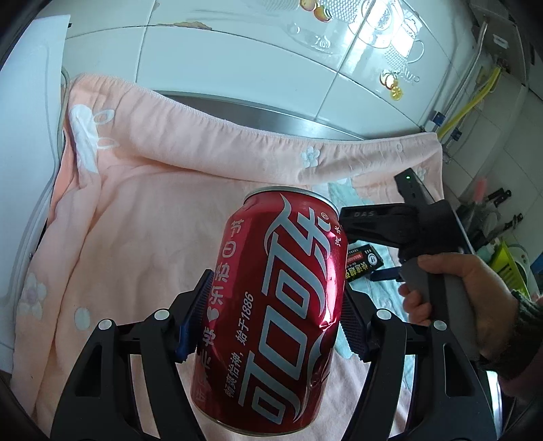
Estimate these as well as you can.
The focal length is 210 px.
What distance is there between pixel <254, 260> and pixel <226, 70>?
A. 725 mm
B. 1119 mm
C. 305 mm
D. 470 mm
-> C
Depth reading at pixel <365, 318>?
A. 277 mm
B. 73 mm
C. 37 mm
D. 142 mm
-> B
Looking at this photo, what's the depth of pixel <254, 260>?
A. 43 mm
B. 78 mm
C. 24 mm
D. 13 mm
-> B
Pixel <379, 323> and pixel <117, 179>: which is further from the camera?
A. pixel <117, 179>
B. pixel <379, 323>
-> A
Which has the larger distance to the camera, pixel <226, 70> or pixel <186, 262>?
A. pixel <226, 70>
B. pixel <186, 262>
-> A
Report the depth value at pixel <235, 162>.
A. 313 mm
B. 682 mm
C. 1487 mm
-> A
